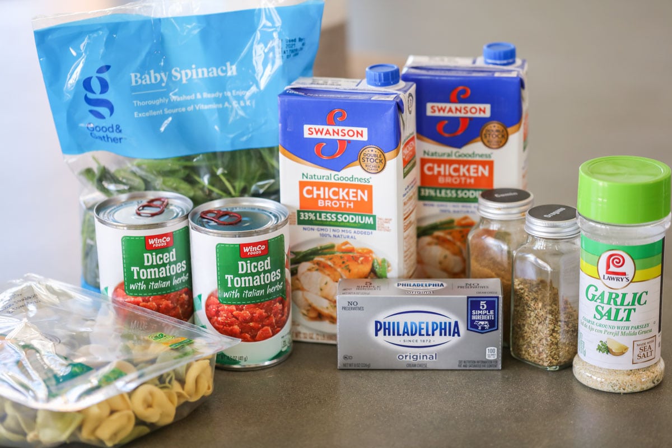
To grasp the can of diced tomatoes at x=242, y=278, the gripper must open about 6.7 cm.
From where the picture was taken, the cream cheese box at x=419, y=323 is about 89.7 cm away.
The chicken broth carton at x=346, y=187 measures 9.7 cm across.
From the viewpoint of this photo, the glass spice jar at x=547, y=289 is 88.5 cm away.
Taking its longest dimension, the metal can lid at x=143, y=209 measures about 7.2 cm.
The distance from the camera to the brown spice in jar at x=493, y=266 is 93.9 cm.
